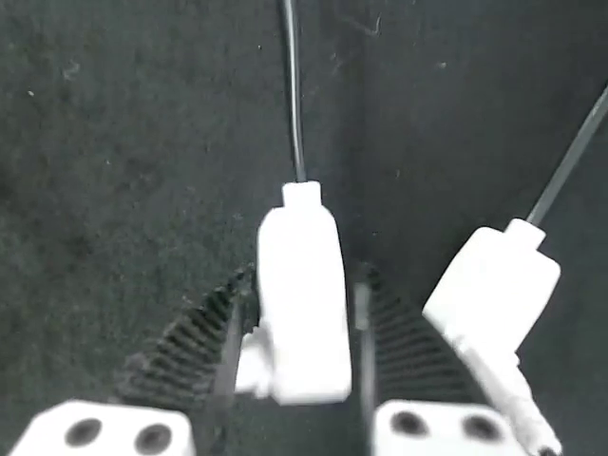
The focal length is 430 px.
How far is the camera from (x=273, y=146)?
5.89 inches

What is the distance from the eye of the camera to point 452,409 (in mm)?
78

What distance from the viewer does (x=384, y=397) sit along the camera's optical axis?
0.083 m

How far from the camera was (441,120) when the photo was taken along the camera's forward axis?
0.153 metres

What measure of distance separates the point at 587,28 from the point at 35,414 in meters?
0.241

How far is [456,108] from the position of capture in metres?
0.152

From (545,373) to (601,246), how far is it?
5.5cm

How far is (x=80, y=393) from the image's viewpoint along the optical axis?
0.157 metres

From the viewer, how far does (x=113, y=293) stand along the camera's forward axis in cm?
15.4

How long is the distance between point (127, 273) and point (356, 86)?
103 millimetres

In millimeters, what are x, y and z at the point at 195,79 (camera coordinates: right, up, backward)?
(-35, 48, -146)

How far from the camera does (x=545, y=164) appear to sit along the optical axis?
15.7cm

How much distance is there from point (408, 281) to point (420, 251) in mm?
12

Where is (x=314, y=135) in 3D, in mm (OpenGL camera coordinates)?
(6, 30, -151)

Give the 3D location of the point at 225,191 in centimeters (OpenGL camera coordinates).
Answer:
(-2.6, 1.1, -15.1)

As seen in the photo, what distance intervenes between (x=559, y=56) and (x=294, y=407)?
0.160 m

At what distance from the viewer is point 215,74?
0.146 metres

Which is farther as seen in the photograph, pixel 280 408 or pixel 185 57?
pixel 280 408
